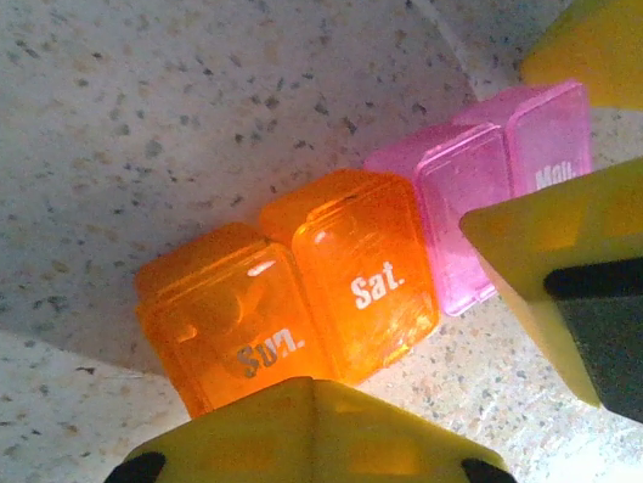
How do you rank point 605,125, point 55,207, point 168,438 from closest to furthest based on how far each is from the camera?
point 168,438 < point 55,207 < point 605,125

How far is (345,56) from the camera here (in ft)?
0.381

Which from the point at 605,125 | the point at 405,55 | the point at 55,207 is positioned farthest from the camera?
the point at 605,125

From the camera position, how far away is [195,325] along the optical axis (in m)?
0.080

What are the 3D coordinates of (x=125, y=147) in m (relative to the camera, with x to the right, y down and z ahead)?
(-0.040, -0.019, 0.096)

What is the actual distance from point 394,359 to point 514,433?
0.250 ft

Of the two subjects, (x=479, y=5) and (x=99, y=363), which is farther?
(x=479, y=5)

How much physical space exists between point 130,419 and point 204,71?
77 mm

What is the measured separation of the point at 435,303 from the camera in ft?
0.346

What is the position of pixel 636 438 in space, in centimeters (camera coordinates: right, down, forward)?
(11.8, 7.4, 18.1)

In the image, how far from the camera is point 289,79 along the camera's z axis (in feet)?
0.362

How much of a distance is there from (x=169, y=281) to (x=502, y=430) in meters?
0.118

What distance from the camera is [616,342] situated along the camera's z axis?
68mm

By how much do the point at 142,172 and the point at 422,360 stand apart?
3.48 inches

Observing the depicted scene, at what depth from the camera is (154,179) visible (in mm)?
99

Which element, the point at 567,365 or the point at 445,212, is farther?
the point at 445,212

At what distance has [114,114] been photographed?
9.4 centimetres

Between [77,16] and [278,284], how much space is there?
0.216 feet

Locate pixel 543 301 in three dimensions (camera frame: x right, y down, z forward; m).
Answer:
(0.032, 0.009, 0.070)

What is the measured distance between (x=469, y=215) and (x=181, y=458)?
70 mm

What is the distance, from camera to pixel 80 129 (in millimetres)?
92

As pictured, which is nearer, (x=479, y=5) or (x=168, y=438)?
(x=168, y=438)

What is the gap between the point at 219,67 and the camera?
0.103m
